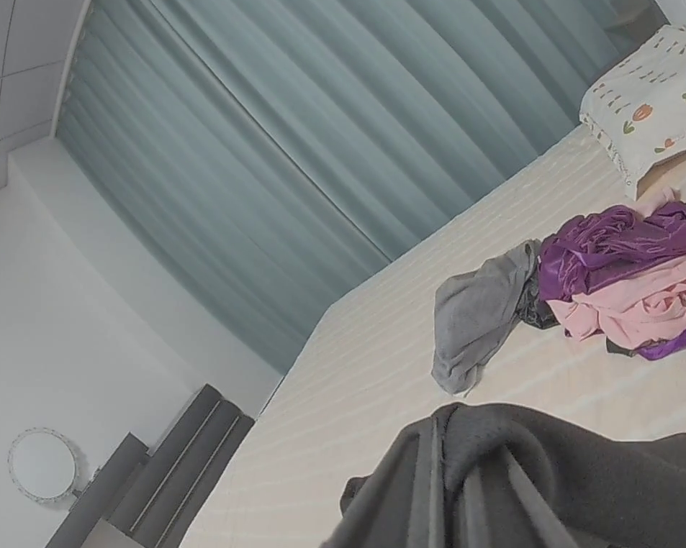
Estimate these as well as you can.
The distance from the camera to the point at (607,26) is 1.03 meters.
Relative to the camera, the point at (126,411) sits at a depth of 2.68 meters.
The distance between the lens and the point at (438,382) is 0.63 meters.
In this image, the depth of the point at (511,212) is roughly 1.00 meters.
